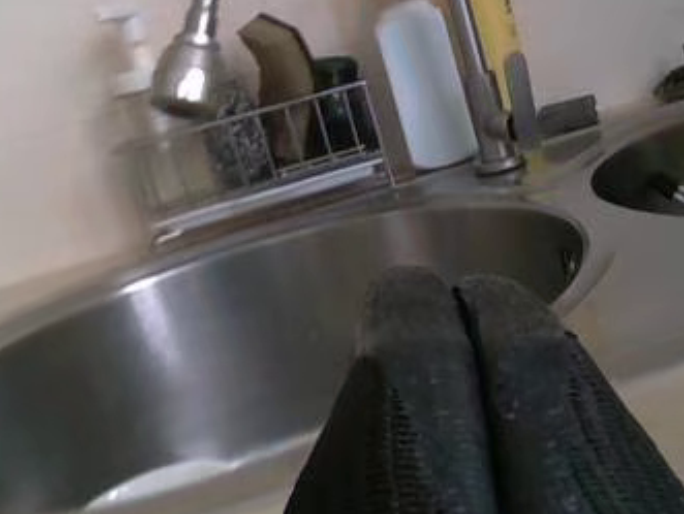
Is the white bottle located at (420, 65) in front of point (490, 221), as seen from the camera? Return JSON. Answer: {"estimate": false}
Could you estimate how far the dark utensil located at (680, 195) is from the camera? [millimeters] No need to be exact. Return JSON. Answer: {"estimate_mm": 593}
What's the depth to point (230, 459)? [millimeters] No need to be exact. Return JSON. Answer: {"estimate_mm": 592}
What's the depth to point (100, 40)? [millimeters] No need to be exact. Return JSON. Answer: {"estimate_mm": 670}
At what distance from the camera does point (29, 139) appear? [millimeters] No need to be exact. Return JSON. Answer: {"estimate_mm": 683}
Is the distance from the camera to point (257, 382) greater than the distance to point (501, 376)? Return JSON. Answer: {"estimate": true}
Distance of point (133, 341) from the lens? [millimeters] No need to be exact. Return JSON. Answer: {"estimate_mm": 587}
